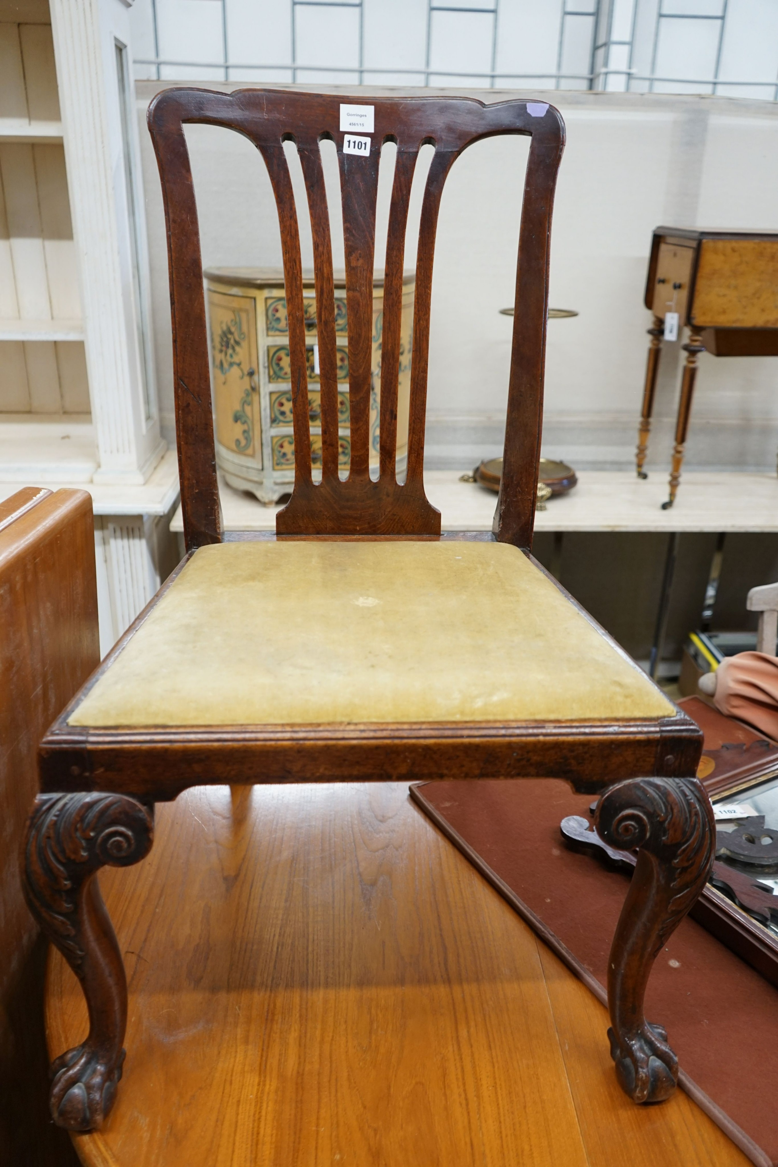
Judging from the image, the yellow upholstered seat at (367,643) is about 48cm long.
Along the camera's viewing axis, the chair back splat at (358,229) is 137cm out.
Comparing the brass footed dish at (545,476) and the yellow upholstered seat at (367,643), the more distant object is the brass footed dish.
